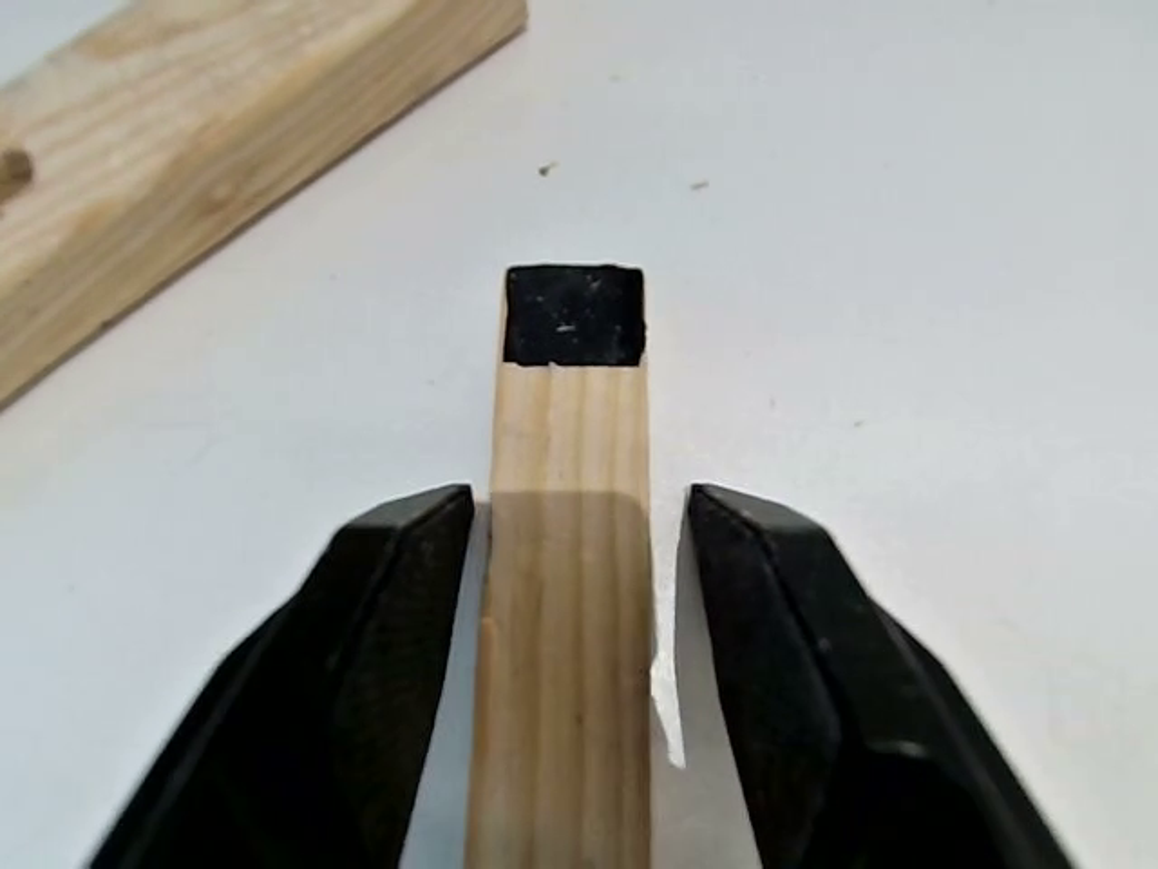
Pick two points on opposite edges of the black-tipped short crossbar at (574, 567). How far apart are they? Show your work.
Actual size ~ 2.7 cm
Opposite edges: (488, 566), (651, 569)
Apparent size = sqrt((651 - 488)**2 + (569 - 566)**2) = 163 px
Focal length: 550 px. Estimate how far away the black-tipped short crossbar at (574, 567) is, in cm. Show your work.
Depth = focal length * actual size / apparent size = 550 * 2.7 / 163 = 9.1 cm
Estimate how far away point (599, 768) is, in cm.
8.5
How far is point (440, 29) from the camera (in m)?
0.106
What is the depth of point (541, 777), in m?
0.084
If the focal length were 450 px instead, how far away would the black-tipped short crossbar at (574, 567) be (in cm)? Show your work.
Depth = focal length * actual size / apparent size = 450 * 2.7 / 163 = 7.5 cm
